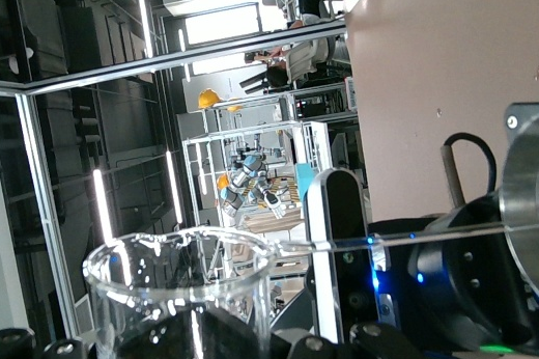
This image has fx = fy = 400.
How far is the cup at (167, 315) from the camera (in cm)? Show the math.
True span ~ 4.3 cm
Edges: (94, 315), (270, 315)
Span in pixels = 270 - 94 = 176 px
Depth = focal length * true span / span in pixels = 400 * 4.3 / 176 = 9.8 cm
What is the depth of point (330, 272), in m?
0.203
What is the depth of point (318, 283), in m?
0.211
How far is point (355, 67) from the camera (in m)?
1.286
